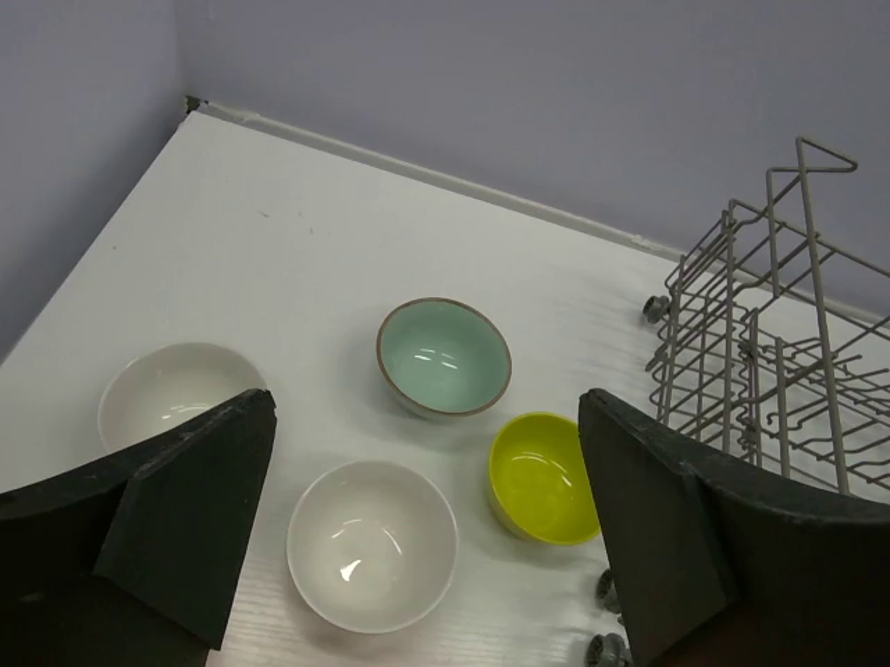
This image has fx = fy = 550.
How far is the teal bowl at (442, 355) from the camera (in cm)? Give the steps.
Physical size ~ 11.9 cm
Edges: (377, 357), (509, 357)
Size in pixels = 509 - 377 = 132 px
Depth = focal length * physical size / size in pixels = 550 * 11.9 / 132 = 49.6 cm
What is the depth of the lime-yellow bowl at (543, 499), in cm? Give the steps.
Physical size ~ 10.7 cm
Edges: (522, 416), (552, 543)
Size in pixels = sqrt((552 - 522)**2 + (543 - 416)**2) = 130 px
Depth = focal length * physical size / size in pixels = 550 * 10.7 / 130 = 45.3 cm
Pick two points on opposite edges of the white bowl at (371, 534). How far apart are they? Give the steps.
Physical size ~ 11.7 cm
Edges: (287, 547), (456, 547)
Size in pixels = 456 - 287 = 169 px
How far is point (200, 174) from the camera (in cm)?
59.2
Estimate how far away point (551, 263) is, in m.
0.664
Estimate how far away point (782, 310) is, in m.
0.729
